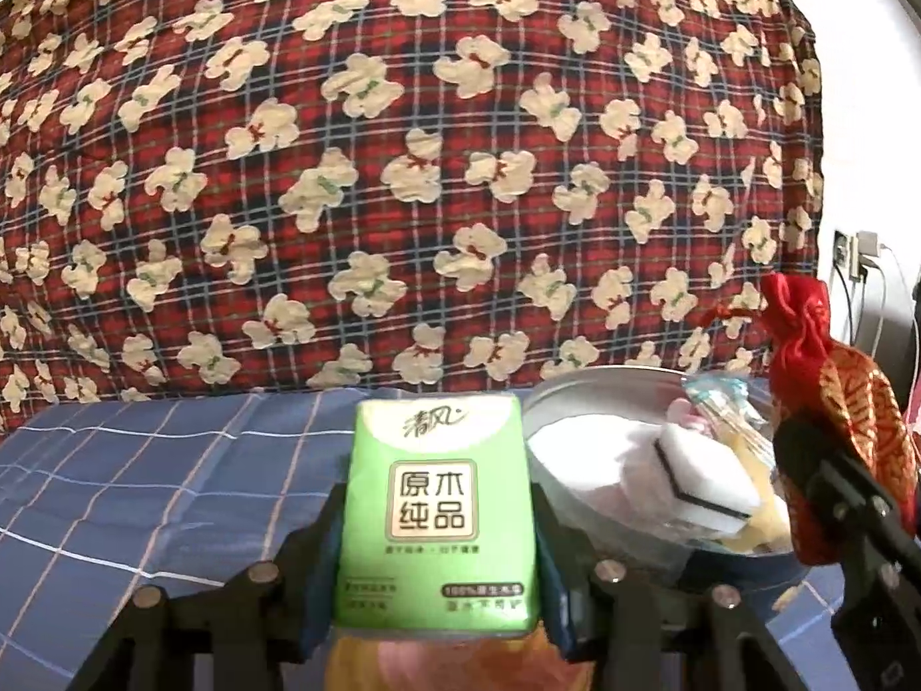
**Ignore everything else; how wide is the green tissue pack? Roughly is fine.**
The true width of the green tissue pack is 5 centimetres.

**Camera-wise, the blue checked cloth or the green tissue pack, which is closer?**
For the blue checked cloth versus the green tissue pack, closer to the camera is the green tissue pack.

